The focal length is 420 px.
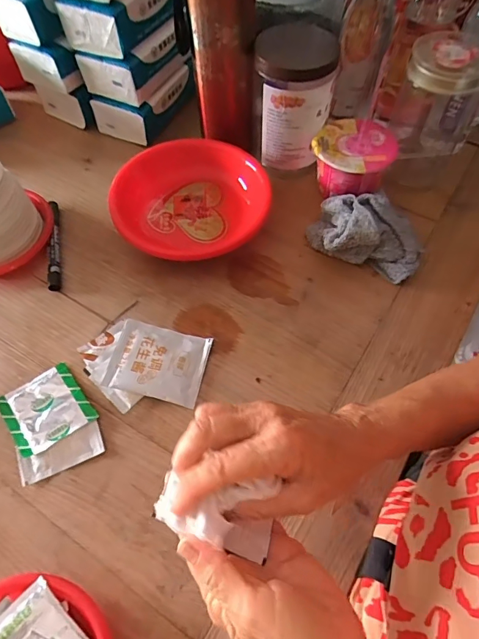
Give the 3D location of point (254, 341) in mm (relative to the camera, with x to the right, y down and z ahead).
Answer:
(16, 24, 462)

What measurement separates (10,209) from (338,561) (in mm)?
493

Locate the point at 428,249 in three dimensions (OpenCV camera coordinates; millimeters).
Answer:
(224, -83, 505)

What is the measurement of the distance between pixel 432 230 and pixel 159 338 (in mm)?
352

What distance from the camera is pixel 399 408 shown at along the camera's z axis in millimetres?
297

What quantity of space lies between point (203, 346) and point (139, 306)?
9.2 cm

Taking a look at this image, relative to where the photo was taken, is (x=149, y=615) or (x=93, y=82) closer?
(x=149, y=615)

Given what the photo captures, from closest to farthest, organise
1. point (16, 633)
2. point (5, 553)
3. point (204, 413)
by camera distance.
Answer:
point (204, 413) < point (16, 633) < point (5, 553)

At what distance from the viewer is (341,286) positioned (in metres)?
0.50

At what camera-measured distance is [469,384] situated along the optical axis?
1.057ft

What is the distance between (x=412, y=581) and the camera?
0.913 feet

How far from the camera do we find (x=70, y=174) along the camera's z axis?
1.938 ft

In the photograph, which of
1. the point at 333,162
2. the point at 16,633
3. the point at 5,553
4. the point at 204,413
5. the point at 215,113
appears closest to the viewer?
the point at 204,413

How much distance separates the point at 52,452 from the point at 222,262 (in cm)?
27.3

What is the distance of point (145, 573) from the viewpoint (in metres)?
0.36

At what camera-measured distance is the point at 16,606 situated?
32.7cm

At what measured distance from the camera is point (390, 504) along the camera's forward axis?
0.37 meters

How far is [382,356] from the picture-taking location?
449mm

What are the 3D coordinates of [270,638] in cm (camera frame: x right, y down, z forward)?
(1.6, 16.4, 21.9)

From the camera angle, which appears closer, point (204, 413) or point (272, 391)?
point (204, 413)

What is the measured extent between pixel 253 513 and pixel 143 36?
561 millimetres

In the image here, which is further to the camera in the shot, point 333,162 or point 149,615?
point 333,162

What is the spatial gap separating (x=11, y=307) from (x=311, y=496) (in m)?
0.40
